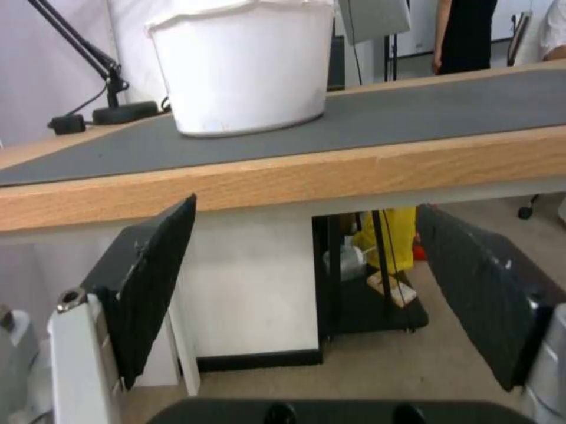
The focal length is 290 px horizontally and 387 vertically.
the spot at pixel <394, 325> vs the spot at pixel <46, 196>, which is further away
The more distant is the spot at pixel <394, 325>.
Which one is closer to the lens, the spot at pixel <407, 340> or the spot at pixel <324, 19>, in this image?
The closer one is the spot at pixel <324, 19>.
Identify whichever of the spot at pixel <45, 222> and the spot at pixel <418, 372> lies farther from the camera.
the spot at pixel <418, 372>
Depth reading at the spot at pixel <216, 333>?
Looks like 110.0 centimeters.
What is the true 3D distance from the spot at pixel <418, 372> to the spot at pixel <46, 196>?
That's roughly 114.7 centimeters.
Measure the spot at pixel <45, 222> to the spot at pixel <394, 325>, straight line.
Around 114.6 centimeters.
